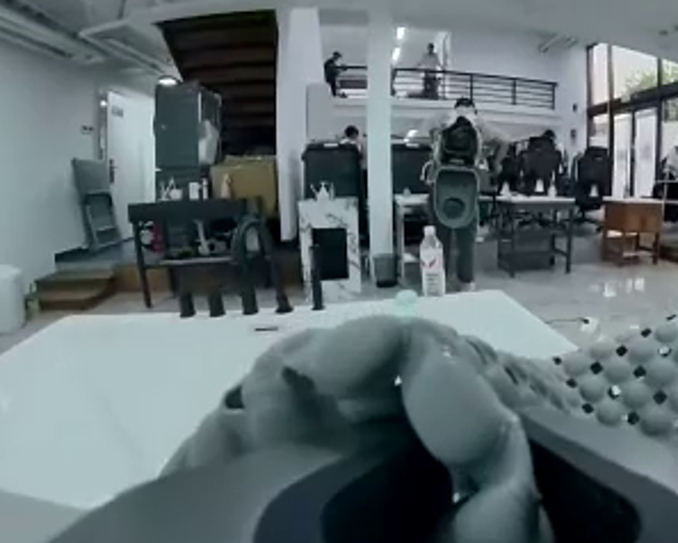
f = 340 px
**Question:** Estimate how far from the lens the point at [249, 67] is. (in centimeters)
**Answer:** That's 376 cm.

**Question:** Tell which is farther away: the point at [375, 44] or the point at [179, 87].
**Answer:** The point at [179, 87], by depth.

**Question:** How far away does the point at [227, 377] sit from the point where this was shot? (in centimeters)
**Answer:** Somewhere near 77 cm.

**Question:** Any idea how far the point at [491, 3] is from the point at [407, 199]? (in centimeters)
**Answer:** That's roughly 217 cm.

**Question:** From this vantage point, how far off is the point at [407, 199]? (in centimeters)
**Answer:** The depth is 290 cm.

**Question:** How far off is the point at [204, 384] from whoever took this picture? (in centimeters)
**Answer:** Its depth is about 75 cm.

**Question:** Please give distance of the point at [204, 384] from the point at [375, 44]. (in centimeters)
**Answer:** I get 303 cm.

